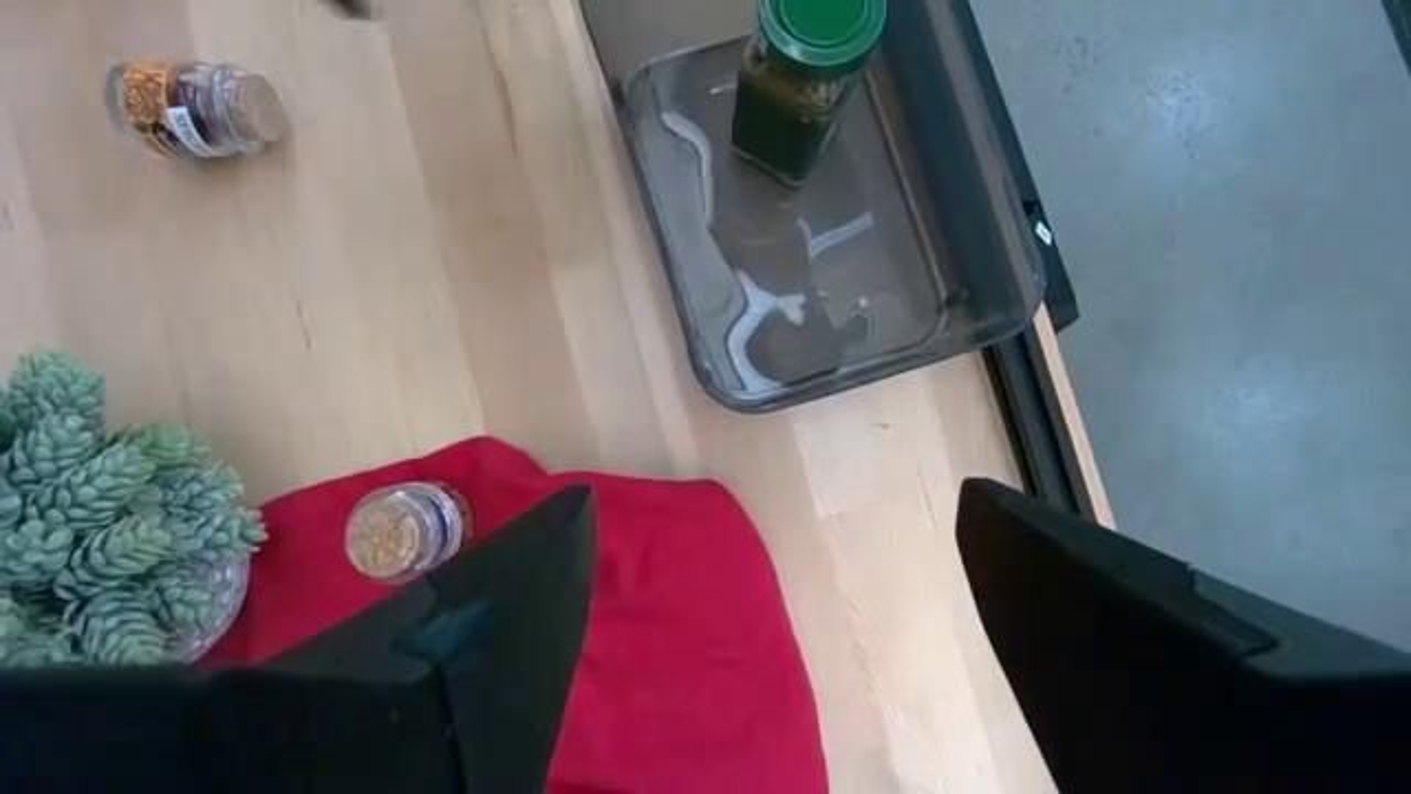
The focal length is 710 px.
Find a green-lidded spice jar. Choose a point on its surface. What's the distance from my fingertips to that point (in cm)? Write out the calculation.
Where the fingertips would meet: at (771, 521), depth ≈ 10.9 cm
Green-lidded spice jar: at (796, 89), depth ≈ 26.7 cm
Forward = object depth - fingertip depth = 26.7 - 10.9 = 15.8 cm
Right of the fingertips ≈ 2.5 cm
Down from the fingertips ≈ -13.5 cm
Straight-line distance = √(forward² + right² + down²) = √(15.8² + 2.5² + (-13.5)²) = 20.9 cm
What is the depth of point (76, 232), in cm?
35.2
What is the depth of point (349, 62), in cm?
36.3
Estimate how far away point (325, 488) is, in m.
0.341
